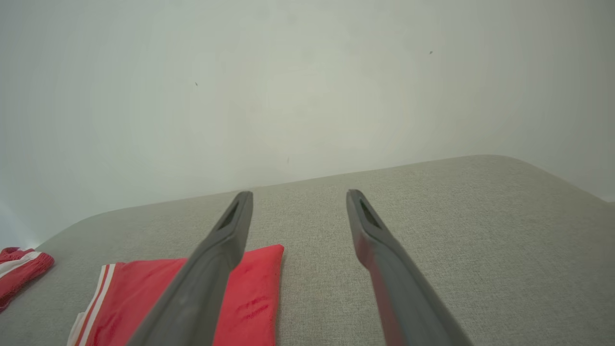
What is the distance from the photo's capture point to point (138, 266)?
281 mm

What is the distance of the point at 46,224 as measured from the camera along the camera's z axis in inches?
33.90

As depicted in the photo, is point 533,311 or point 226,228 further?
point 533,311

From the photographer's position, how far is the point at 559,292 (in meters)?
0.189

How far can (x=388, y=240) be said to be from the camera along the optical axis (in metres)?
0.080

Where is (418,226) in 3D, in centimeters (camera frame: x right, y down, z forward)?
(13.6, 4.5, 29.0)

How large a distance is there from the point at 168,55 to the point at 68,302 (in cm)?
55.9

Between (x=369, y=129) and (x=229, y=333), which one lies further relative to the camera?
(x=369, y=129)

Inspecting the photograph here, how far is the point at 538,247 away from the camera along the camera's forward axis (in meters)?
0.231

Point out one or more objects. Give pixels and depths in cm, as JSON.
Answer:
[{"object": "red garment", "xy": [249, 297], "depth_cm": 21.9}]

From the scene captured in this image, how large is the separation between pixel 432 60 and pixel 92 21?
2.741 feet

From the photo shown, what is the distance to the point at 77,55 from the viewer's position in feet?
1.941

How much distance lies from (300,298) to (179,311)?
195mm

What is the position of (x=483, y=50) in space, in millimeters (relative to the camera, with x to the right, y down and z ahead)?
(393, -311, 512)

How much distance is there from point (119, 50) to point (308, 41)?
48.3cm

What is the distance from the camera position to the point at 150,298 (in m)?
0.233

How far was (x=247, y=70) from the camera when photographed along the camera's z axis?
57.2cm

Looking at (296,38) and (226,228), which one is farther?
(296,38)
